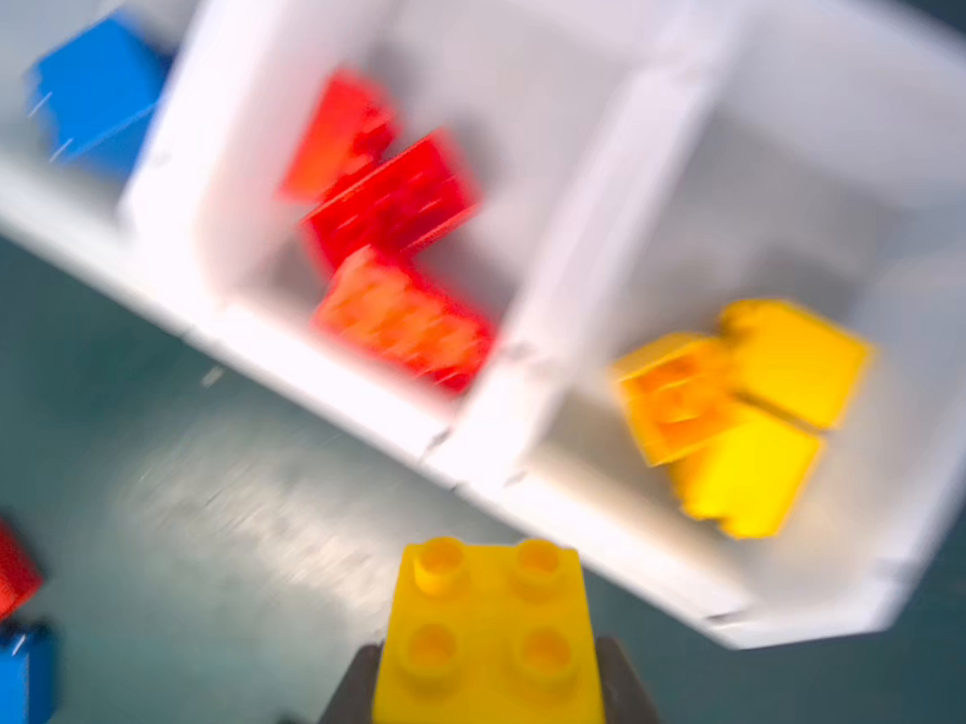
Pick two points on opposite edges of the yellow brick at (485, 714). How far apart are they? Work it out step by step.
True size ≈ 3.0 cm
Endpoints: (374, 714), (602, 716)
Apparent size = √((602 − 374)² + (716 − 714)²) = 228 px
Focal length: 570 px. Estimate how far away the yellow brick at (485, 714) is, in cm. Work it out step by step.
Distance from the camera = focal length × true size / apparent size = 570 × 3.0 / 228 = 7.5 cm
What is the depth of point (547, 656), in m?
0.08
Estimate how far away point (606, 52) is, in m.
0.23
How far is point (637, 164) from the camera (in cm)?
16.2
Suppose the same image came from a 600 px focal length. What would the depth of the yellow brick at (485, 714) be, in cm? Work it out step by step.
Distance from the camera = focal length × true size / apparent size = 600 × 3.0 / 228 = 7.9 cm
